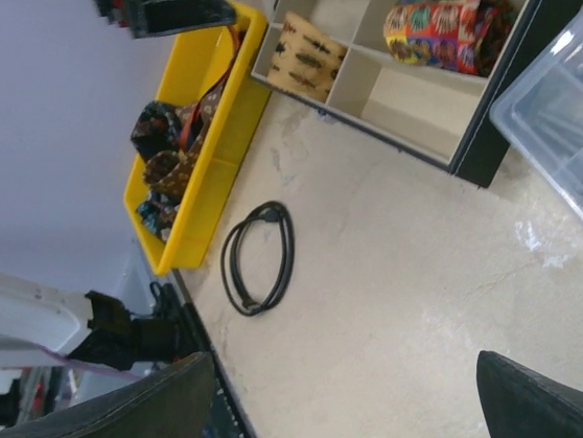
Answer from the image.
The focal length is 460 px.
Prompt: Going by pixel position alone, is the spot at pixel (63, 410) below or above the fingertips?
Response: below

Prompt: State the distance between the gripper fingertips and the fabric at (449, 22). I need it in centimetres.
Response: 24.8 centimetres

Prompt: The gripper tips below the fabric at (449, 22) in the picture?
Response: yes

